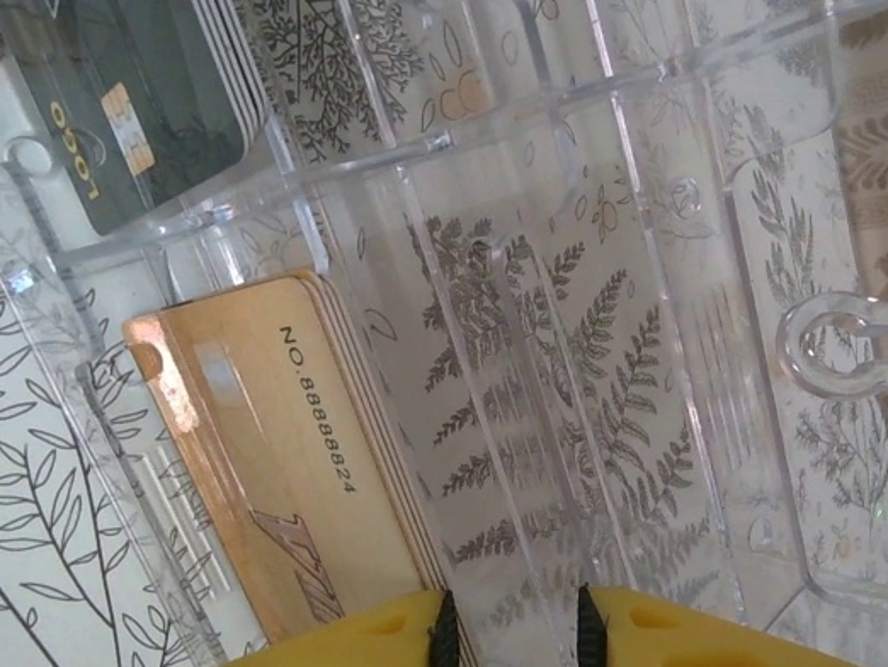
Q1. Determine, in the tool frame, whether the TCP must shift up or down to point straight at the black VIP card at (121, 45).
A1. Up.

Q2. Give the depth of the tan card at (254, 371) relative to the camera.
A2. ~9.3 centimetres.

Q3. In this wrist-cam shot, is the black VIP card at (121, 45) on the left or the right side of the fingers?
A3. Left.

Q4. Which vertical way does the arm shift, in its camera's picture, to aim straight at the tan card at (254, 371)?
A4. Up.

